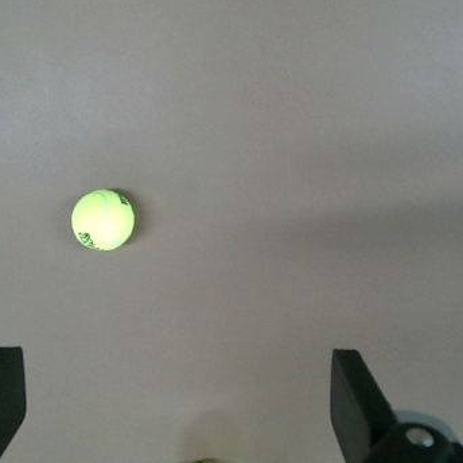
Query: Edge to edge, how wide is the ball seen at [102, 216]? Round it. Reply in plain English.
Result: The ball seen at [102, 216] is approximately 3 inches in width.
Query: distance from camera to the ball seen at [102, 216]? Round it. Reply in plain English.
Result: The photo places the ball seen at [102, 216] at a depth of 23 inches.
